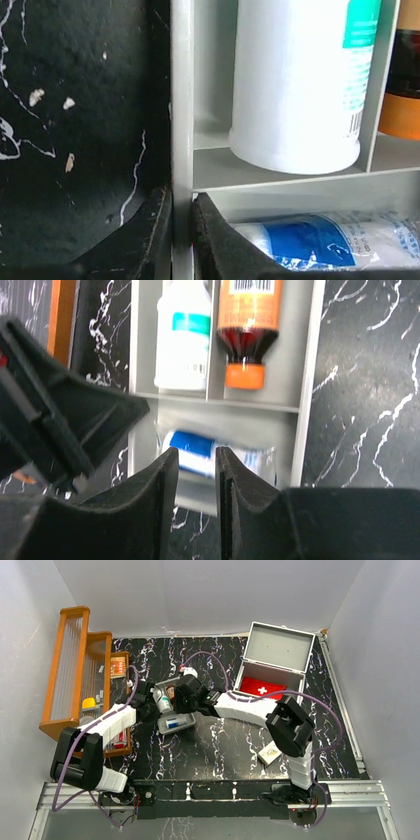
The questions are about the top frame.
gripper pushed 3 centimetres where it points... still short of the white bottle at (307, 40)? no
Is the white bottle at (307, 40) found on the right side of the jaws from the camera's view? yes
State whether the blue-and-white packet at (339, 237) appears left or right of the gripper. From what I can see, right.
